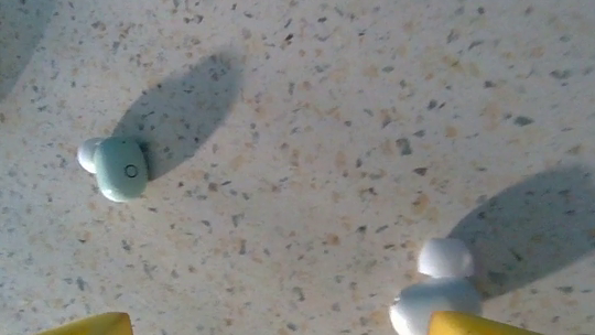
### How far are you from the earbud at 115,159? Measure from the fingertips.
The distance separating the earbud at 115,159 from the fingertips is 7.5 cm.

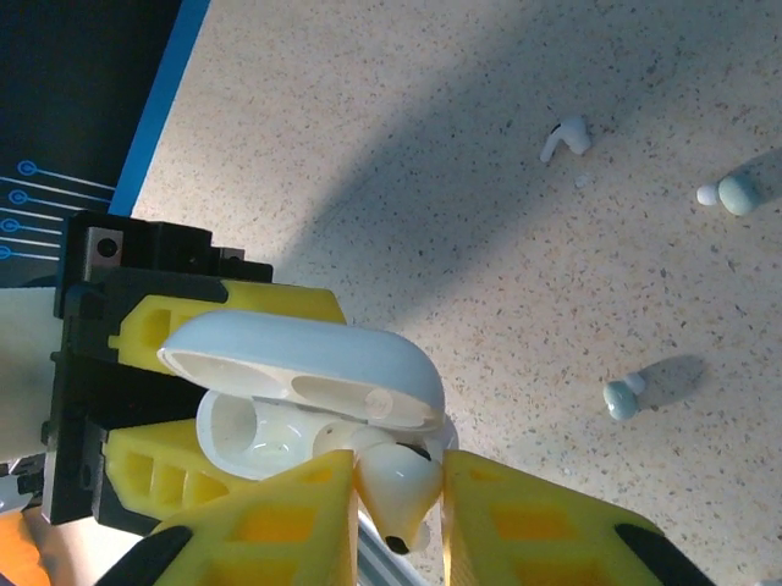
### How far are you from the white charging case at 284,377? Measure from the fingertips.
The distance separating the white charging case at 284,377 from the fingertips is 2.9 cm.

